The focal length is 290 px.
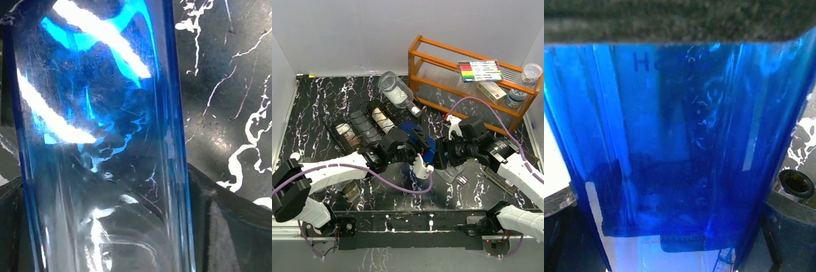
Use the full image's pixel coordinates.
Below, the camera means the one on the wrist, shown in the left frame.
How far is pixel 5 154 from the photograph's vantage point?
0.421 metres

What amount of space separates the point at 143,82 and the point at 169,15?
24mm

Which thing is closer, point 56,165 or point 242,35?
point 56,165

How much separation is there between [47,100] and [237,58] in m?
0.208

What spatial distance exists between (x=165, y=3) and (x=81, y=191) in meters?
0.070

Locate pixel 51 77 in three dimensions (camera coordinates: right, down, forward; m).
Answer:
(-0.029, -0.020, 0.095)

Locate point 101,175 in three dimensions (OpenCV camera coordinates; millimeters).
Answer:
(-12, 14, 100)

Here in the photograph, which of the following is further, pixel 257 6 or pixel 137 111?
pixel 257 6

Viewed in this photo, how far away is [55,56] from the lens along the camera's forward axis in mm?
94

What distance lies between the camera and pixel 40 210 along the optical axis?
0.331 feet

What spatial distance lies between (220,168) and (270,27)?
0.441ft

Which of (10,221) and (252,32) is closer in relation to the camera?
(10,221)

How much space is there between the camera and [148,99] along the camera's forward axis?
97 millimetres

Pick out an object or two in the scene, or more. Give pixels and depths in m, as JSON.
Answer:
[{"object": "bottle", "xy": [100, 138], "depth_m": 0.098}]

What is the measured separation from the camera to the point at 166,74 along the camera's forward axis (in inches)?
3.84

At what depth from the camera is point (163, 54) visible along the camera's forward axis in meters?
0.096

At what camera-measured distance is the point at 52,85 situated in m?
0.096

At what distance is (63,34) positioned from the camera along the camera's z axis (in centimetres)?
9.3
